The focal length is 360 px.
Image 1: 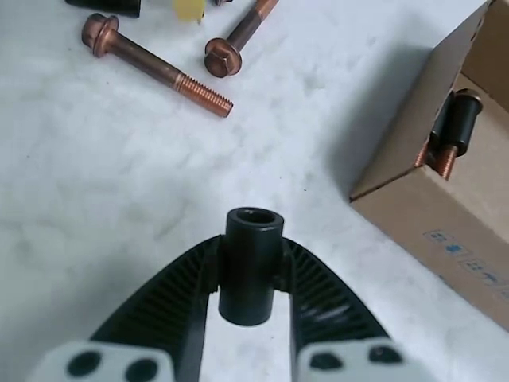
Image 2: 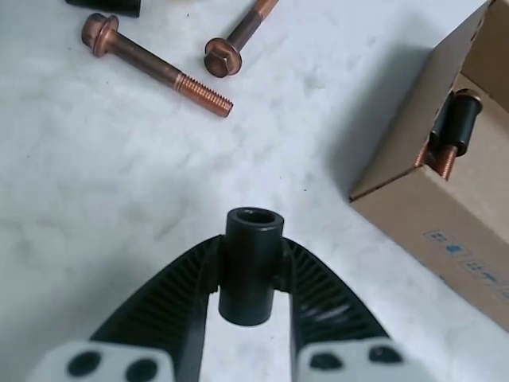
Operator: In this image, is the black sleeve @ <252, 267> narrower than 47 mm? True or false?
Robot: True.
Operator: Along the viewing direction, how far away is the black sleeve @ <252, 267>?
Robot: 115 mm.
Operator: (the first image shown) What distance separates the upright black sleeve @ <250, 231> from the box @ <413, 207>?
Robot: 84 mm.
